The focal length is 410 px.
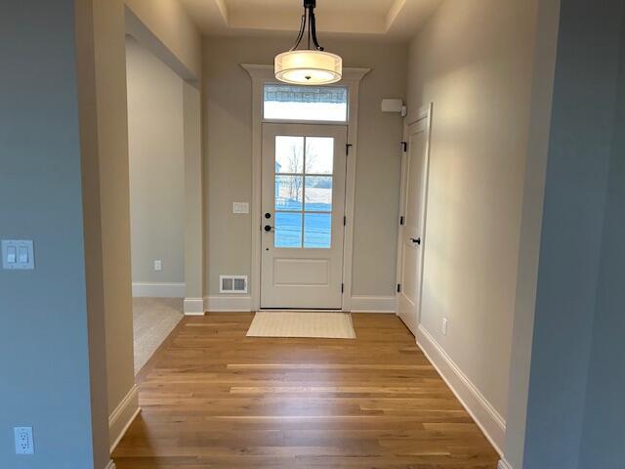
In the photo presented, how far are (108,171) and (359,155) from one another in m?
2.91

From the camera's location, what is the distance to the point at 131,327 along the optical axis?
2.53 metres

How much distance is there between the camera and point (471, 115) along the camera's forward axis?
8.95ft

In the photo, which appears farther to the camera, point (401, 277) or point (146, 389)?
point (401, 277)

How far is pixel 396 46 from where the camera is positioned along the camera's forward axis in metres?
4.42

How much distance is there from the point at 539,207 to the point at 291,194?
121 inches

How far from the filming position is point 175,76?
15.7 ft

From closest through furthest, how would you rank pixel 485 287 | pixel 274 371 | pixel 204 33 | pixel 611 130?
pixel 611 130
pixel 485 287
pixel 274 371
pixel 204 33

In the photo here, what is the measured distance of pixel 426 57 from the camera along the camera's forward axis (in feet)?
12.4

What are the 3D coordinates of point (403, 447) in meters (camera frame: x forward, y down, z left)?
(2.28, 1.18, -0.50)

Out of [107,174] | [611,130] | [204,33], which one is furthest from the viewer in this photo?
[204,33]

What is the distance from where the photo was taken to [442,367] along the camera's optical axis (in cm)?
316

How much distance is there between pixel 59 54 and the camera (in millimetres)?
1554

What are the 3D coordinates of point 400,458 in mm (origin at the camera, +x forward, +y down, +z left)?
(2186, 1189, -469)

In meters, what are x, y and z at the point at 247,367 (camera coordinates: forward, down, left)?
(3.22, 1.04, 0.51)

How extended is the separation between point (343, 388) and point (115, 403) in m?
1.47

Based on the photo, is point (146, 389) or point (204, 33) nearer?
point (146, 389)

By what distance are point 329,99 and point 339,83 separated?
191 mm

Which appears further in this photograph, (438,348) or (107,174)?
(438,348)

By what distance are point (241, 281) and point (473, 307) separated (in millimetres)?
2666

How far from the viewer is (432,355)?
3426 mm

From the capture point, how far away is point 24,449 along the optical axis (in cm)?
174

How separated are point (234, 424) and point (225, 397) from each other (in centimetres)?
34
